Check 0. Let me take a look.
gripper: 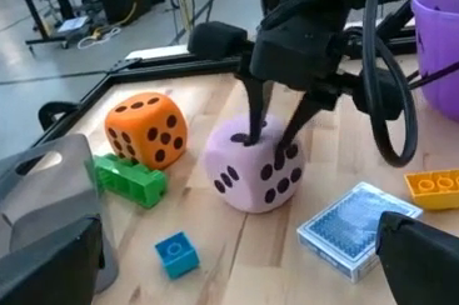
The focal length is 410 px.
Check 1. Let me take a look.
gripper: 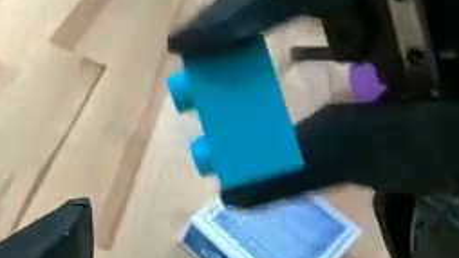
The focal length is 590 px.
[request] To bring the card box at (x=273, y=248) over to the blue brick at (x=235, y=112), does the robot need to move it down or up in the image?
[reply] up
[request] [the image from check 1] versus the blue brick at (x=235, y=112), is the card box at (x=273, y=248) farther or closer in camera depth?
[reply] farther
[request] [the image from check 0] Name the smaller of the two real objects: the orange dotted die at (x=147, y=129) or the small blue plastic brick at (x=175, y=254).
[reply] small blue plastic brick
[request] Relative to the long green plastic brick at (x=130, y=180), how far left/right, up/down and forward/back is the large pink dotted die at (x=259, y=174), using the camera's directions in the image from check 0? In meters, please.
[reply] 0.139 right, 0.011 up, 0.088 back
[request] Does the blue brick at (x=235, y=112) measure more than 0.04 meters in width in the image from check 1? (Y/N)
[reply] N
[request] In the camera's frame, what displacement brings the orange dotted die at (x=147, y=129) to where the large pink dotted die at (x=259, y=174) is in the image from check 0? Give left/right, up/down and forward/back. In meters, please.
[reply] 0.124 right, 0.051 down, 0.114 back
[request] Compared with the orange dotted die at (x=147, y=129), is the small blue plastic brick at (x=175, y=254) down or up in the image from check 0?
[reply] down
